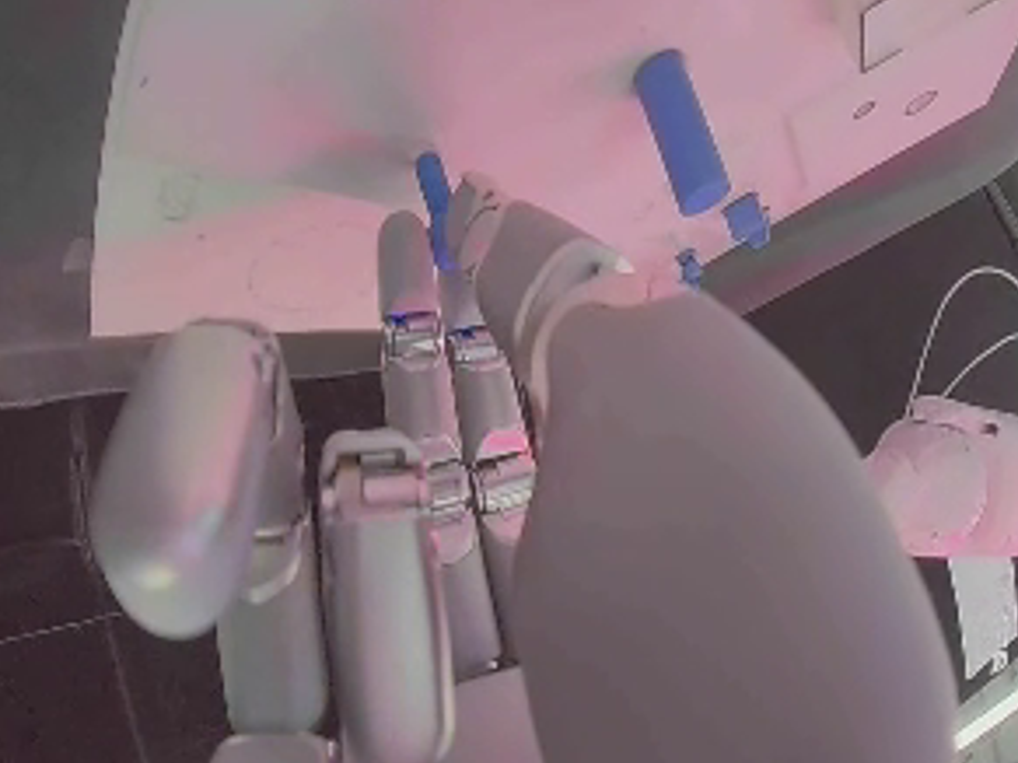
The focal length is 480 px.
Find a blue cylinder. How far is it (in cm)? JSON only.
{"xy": [687, 145], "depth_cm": 12.7}
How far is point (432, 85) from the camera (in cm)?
12.0
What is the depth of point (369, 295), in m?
0.220
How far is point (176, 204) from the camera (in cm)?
10.7
